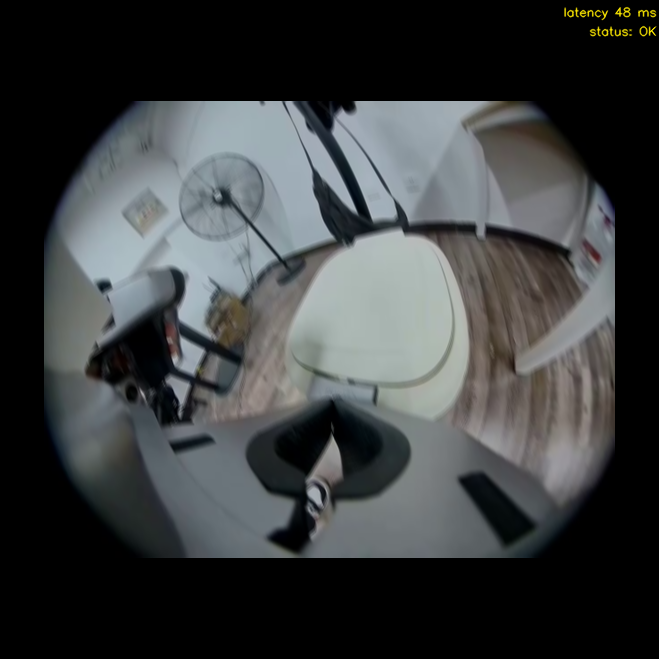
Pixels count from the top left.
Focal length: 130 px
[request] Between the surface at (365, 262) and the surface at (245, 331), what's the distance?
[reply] about 1.448 m
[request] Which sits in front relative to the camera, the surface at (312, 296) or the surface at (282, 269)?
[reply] the surface at (312, 296)
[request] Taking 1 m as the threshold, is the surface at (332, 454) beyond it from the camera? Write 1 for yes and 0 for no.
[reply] 0
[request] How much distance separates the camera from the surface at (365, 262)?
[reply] about 0.200 m
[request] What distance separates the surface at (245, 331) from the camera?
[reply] about 1.269 m
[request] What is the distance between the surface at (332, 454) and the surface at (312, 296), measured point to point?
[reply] about 0.656 m
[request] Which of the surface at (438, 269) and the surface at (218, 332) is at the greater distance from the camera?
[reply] the surface at (218, 332)
